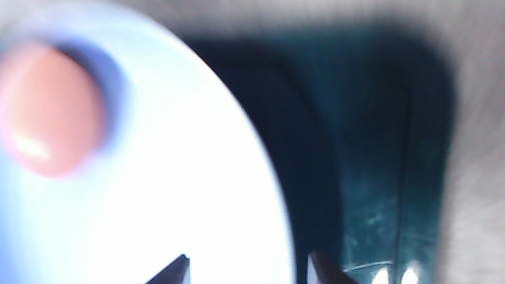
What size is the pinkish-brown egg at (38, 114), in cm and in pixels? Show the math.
Real size ≈ 4.8 cm
Endpoints: (6, 147), (84, 69)
Apparent size = √((84 − 6)² + (147 − 69)²) = 110 px
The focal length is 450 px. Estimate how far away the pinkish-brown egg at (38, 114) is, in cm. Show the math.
Depth = focal length × real size ÷ apparent size = 450 × 4.8 ÷ 110 = 19.6 cm
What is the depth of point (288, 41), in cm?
16.7
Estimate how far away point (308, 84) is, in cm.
16.6
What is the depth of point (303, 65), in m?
0.166
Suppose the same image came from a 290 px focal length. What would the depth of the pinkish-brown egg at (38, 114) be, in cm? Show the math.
Depth = focal length × real size ÷ apparent size = 290 × 4.8 ÷ 110 = 12.7 cm
